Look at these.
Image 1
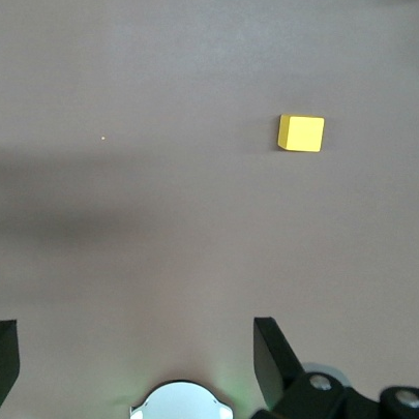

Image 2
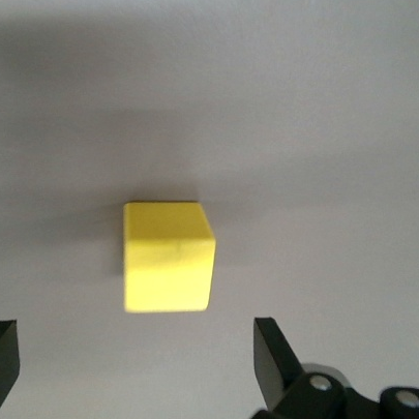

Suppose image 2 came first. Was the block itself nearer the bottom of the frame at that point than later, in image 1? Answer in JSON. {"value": "yes"}
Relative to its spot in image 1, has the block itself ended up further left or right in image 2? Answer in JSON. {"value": "left"}
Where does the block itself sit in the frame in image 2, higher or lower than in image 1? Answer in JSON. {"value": "lower"}
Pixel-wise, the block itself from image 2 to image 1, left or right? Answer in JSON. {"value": "right"}
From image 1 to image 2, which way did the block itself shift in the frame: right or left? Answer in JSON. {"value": "left"}
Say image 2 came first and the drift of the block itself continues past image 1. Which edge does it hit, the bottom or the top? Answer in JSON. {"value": "the top"}
